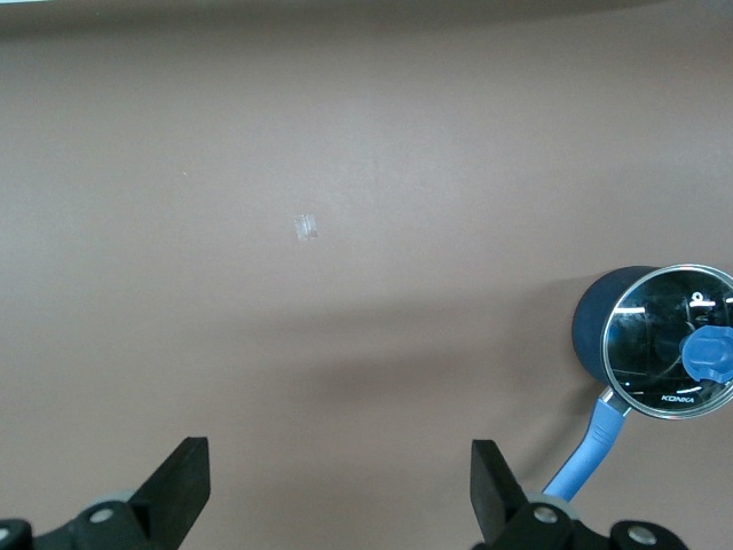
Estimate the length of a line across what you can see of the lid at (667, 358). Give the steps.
Actual size ≈ 16.3 cm
Edge pixels: (667, 268), (667, 417)
Size in the image = 417 − 268 = 149 px
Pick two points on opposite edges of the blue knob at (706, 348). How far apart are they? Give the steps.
Actual size ≈ 5.1 cm
Edge pixels: (706, 327), (706, 378)
Size in the image = 378 − 327 = 51 px
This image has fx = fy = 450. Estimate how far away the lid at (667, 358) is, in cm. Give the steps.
Depth = focal length × actual size / size in the image = 450 × 16.3 / 149 = 49.2 cm
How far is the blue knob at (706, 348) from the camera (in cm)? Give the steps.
Depth = focal length × actual size / size in the image = 450 × 5.1 / 51 = 45.0 cm
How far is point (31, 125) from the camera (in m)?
0.529
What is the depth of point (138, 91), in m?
0.526
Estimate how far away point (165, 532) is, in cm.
12.0
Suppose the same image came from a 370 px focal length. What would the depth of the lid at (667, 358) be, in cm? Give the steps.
Depth = focal length × actual size / size in the image = 370 × 16.3 / 149 = 40.5 cm
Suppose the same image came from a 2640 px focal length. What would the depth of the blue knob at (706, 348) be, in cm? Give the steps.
Depth = focal length × actual size / size in the image = 2640 × 5.1 / 51 = 264.0 cm
